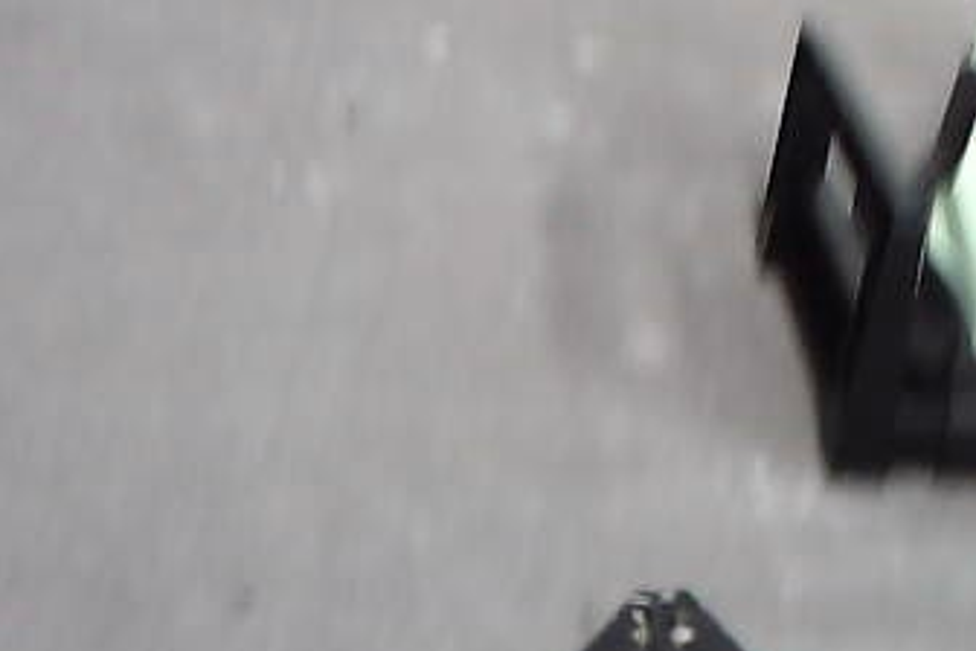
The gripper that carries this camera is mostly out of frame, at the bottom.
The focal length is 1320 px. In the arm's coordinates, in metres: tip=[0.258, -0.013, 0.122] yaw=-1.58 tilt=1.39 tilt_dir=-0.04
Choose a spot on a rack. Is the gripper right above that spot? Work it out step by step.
Rack: pixel (901, 294)
Going straight down, the gripper lands: below the image
Offset right in the image ≈ 0.067 m
Offset up in the image ≈ 0.185 m
Image right, in the arm's axes = (cos(yaw), sin(yaw)) = (cos(-1.58), sin(-1.58)) = (-0.009, -1.000)
Image up, in the arm's axes = (-sin(yaw), cos(yaw)) = (1.000, -0.009)
Move = offset right · image right + offset up · image up = 0.067 · (-0.009, -1.000) + 0.185 · (1.000, -0.009) = (0.184, -0.069) m
Goal = tip + move = (0.258, -0.013) + (0.184, -0.069) = (0.442, -0.082) m
Length of the move = √(0.184² + (-0.069)²) = 0.197 m
Lined up (within 0.02 m)? 0.197 ≥ 0.02, so no
